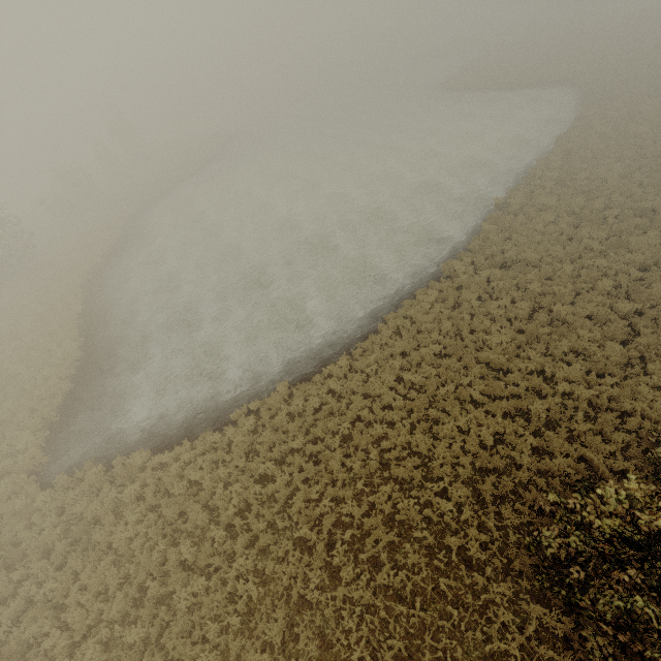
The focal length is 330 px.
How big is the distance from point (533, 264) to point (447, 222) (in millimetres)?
6892

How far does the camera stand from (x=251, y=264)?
919 inches

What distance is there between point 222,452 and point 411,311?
10.2 m

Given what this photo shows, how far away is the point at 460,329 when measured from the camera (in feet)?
47.8

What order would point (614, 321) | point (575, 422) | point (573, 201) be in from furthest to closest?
1. point (573, 201)
2. point (614, 321)
3. point (575, 422)

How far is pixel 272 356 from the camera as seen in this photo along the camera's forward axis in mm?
16266

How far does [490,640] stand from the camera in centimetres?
779

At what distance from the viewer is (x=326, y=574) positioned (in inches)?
369

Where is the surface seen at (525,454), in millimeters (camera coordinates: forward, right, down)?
(10484, 6176, 3948)

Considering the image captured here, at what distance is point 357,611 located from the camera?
8.67 metres

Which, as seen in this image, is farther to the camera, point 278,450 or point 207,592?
point 278,450

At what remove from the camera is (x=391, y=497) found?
34.3 ft

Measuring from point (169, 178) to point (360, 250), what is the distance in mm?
33913

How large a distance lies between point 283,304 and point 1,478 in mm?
14764

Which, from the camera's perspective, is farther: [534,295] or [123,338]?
[123,338]

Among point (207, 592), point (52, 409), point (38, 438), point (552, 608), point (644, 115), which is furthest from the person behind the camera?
point (644, 115)

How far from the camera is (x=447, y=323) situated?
14.4 meters

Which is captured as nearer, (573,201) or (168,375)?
(168,375)

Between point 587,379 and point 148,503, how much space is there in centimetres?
1615

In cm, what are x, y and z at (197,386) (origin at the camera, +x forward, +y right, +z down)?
(1596, -641, 272)

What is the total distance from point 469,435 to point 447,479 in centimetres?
176

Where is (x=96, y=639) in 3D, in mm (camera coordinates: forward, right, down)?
(9266, -6558, 8672)

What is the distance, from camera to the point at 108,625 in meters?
9.62
